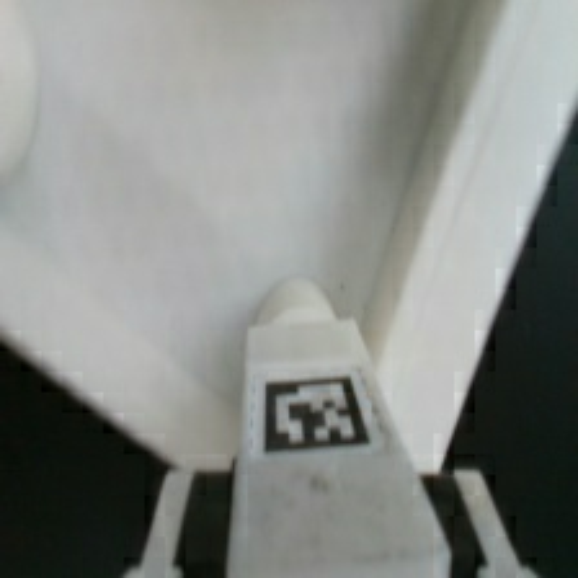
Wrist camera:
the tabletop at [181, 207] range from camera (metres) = 0.14
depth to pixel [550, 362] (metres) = 0.16
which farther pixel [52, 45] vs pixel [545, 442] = pixel [545, 442]
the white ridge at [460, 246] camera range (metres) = 0.12
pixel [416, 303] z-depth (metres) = 0.12
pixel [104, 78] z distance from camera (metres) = 0.14
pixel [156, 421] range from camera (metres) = 0.12
